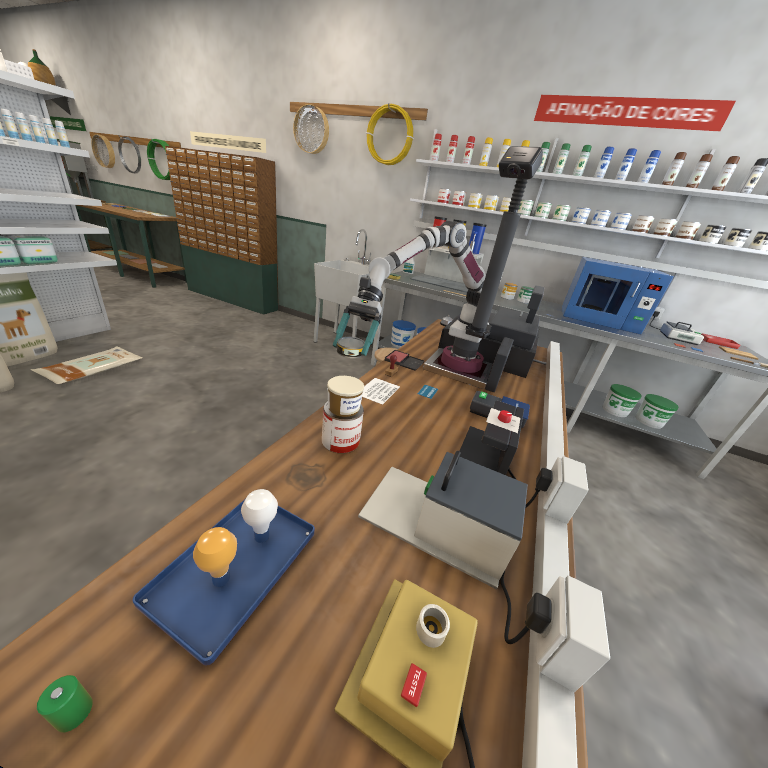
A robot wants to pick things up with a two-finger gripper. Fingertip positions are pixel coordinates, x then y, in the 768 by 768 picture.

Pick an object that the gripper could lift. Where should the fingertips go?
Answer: [[34, 734], [94, 676]]

